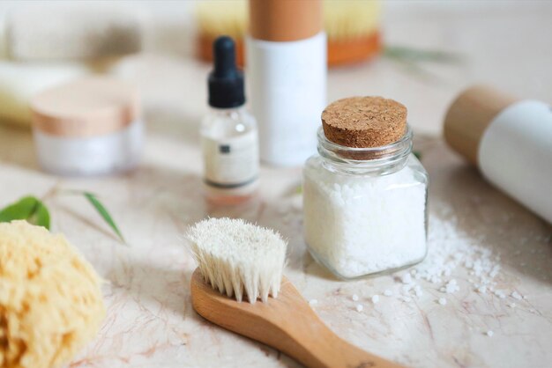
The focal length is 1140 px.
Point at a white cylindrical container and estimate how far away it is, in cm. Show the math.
Pixel: (87, 127)
Edges: (33, 134), (141, 121)
Span in pixels = √((141 − 33)² + (134 − 121)²) = 109 px
Real span ≈ 6.6 cm
Depth = focal length × real span ÷ span in pixels = 1140 × 6.6 ÷ 109 = 69.0 cm
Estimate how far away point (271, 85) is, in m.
0.684
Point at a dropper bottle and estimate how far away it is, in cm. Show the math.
Pixel: (229, 133)
Edges: (224, 36), (233, 203)
Span in pixels = √((233 − 224)² + (203 − 36)²) = 167 px
Real span ≈ 9.6 cm
Depth = focal length × real span ÷ span in pixels = 1140 × 9.6 ÷ 167 = 65.5 cm
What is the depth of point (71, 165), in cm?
69.1
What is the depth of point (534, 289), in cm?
57.8
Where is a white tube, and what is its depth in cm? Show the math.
Pixel: (287, 95)
Edges: (287, 164), (288, 42)
Span in pixels = √((288 − 287)² + (164 − 42)²) = 122 px
Real span ≈ 7.4 cm
Depth = focal length × real span ÷ span in pixels = 1140 × 7.4 ÷ 122 = 69.1 cm
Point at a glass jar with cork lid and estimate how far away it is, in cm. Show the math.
Pixel: (365, 190)
Edges: (363, 97), (365, 275)
Span in pixels = √((365 − 363)² + (275 − 97)²) = 178 px
Real span ≈ 9.0 cm
Depth = focal length × real span ÷ span in pixels = 1140 × 9.0 ÷ 178 = 57.6 cm
